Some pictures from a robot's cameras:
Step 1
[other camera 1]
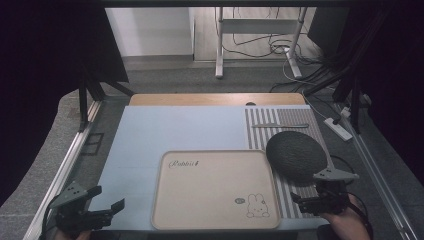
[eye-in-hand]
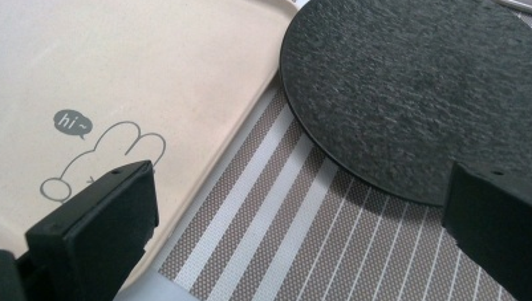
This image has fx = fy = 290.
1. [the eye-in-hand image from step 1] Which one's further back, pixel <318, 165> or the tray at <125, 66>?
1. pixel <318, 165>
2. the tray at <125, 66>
2
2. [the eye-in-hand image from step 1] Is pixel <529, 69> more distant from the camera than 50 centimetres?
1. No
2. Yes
1
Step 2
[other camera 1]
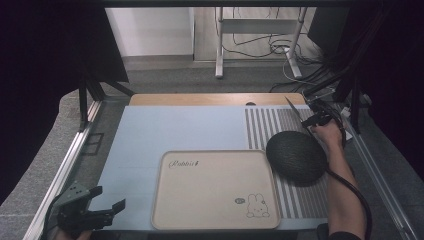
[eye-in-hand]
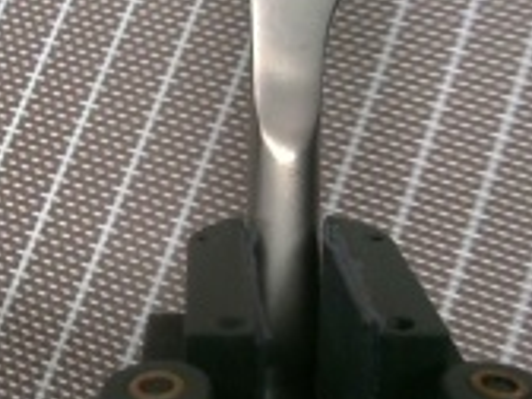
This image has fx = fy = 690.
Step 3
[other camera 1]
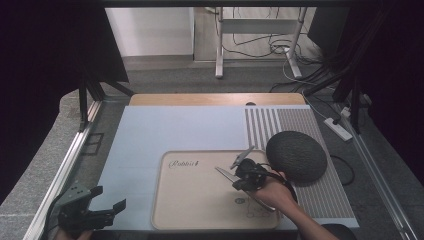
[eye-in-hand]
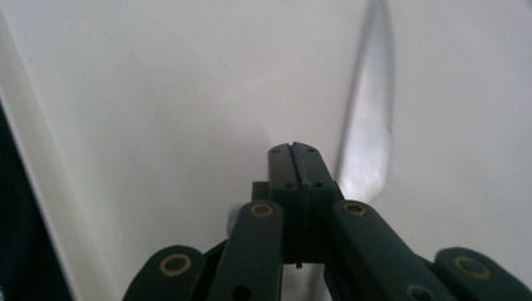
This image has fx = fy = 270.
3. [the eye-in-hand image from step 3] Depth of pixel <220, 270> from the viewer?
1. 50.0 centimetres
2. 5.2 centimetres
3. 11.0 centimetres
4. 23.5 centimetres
2
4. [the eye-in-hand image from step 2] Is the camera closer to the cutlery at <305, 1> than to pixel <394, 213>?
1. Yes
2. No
1
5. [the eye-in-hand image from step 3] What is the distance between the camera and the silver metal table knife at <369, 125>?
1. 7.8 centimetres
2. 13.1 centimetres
2
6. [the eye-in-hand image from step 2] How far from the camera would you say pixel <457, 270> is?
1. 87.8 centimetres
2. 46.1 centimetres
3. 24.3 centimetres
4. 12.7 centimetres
4
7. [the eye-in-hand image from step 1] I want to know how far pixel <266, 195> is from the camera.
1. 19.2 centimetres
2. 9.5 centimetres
1
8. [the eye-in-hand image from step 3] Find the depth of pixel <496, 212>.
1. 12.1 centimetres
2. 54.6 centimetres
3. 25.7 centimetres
1
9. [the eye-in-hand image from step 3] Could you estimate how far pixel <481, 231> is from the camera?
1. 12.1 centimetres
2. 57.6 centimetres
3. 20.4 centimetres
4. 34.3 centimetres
1
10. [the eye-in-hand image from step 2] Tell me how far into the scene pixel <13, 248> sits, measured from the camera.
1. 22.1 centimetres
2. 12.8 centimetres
2
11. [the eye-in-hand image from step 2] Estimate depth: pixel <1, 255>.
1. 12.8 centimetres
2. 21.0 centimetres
1
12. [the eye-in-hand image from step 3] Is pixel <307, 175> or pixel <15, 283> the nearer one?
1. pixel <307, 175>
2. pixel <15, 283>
1
